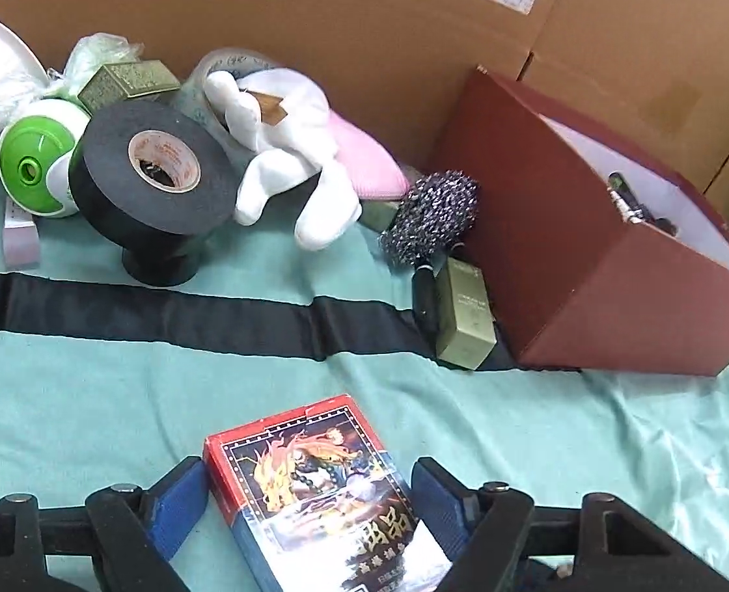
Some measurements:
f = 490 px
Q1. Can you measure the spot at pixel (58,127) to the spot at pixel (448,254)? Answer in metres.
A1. 0.231 metres

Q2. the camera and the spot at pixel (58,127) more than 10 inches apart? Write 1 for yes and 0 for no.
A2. 0

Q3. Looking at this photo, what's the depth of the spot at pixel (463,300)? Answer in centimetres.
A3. 24.5 centimetres

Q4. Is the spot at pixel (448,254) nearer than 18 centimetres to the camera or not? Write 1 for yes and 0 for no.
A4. 0

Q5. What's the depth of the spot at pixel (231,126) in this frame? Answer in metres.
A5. 0.216 metres

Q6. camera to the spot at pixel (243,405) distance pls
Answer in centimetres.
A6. 17.9 centimetres

